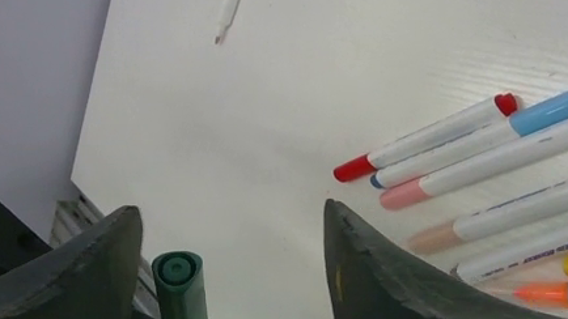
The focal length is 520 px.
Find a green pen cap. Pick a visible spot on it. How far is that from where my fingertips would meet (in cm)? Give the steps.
Where the fingertips would meet: pixel (231, 215), depth ≈ 14.9 cm
Green pen cap: pixel (178, 269), depth ≈ 12.5 cm
Forward = object depth - fingertip depth = 12.5 - 14.9 = -2.4 cm
Right of the fingertips ≈ -1.2 cm
Down from the fingertips ≈ 1.0 cm
Distance = √(forward² + right² + down²) = √((-2.4)² + (-1.2)² + 1.0²) = 2.9 cm
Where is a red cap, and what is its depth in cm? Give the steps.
Location: (359, 167)
Edges: (336, 177), (370, 162)
Size in the image = √((370 - 336)² + (177 - 162)²) = 37 px
True size ≈ 2.5 cm
Depth = focal length × true size / size in the image = 520 × 2.5 / 37 = 35.1 cm
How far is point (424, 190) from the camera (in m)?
0.300
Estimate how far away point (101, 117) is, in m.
0.670
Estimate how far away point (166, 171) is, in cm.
53.1
